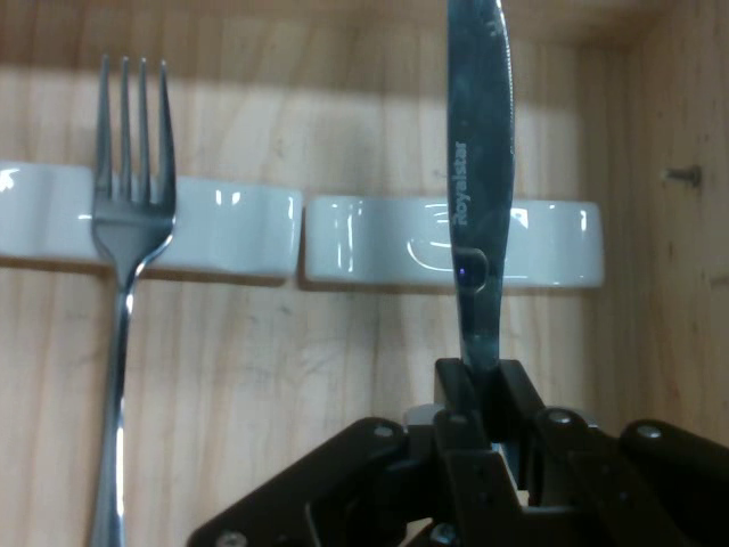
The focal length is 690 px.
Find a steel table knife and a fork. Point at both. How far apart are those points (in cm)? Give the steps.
Steel table knife: pixel (478, 172), depth ≈ 16.6 cm
Fork: pixel (127, 227), depth ≈ 24.2 cm
Gap across the image ≈ 11.1 cm
Depth gap = 24.2 - 16.6 = 7.6 cm
Distance = √(gap across the image² + depth gap²) = √(11.1² + 7.6²) = 13.5 cm
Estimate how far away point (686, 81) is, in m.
0.250
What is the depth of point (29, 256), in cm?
24.1
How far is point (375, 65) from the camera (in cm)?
28.0
